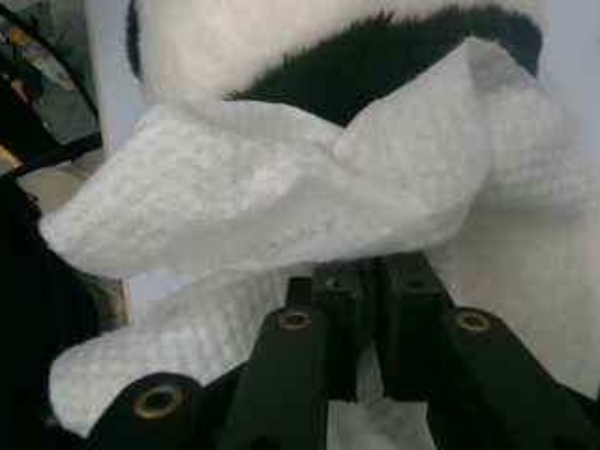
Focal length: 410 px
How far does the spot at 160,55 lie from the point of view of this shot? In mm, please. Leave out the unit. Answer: 136
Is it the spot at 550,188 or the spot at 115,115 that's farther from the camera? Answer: spot at 115,115
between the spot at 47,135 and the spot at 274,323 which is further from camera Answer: spot at 47,135
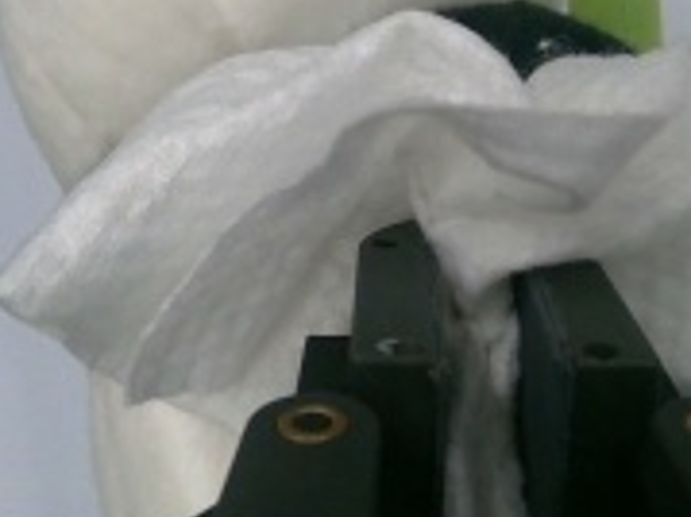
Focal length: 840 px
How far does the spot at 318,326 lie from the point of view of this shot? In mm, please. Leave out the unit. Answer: 101
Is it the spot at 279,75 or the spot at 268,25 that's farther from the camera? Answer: spot at 268,25
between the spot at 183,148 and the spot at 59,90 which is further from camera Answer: spot at 59,90
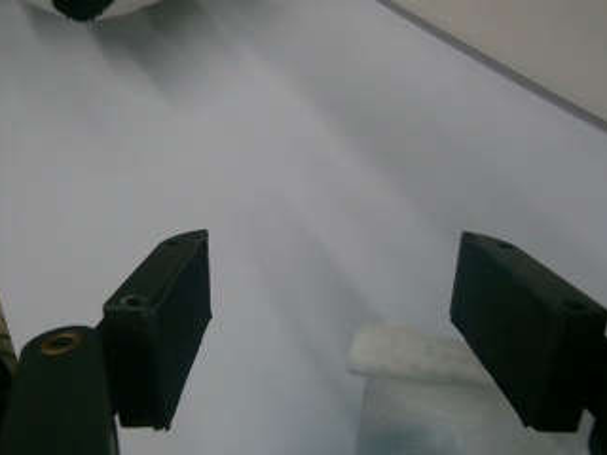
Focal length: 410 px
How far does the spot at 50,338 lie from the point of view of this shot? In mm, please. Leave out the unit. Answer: 66
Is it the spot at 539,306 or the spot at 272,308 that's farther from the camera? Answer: spot at 272,308
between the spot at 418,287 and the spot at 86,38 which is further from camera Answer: spot at 86,38
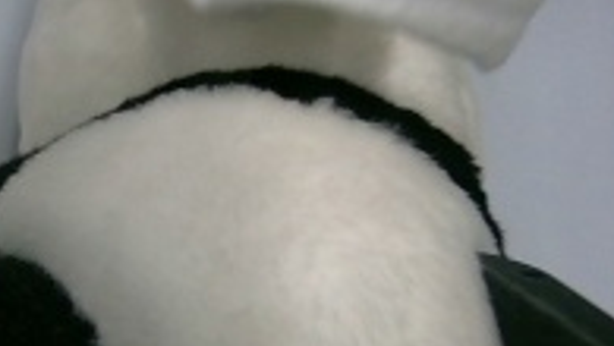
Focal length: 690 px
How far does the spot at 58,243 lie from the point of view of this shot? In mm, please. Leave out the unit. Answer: 97
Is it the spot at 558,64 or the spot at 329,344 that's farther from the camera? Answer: spot at 558,64
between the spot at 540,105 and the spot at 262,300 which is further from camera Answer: spot at 540,105
